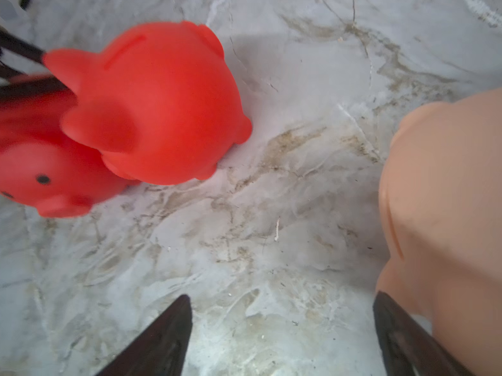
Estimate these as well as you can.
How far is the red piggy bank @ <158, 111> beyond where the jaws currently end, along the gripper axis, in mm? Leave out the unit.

74

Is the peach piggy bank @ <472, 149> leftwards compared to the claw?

No.

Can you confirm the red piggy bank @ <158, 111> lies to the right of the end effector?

No.

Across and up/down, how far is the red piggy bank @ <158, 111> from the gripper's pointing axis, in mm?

left 78 and up 65

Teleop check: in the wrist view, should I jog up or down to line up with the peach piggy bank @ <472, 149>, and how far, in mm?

up 64

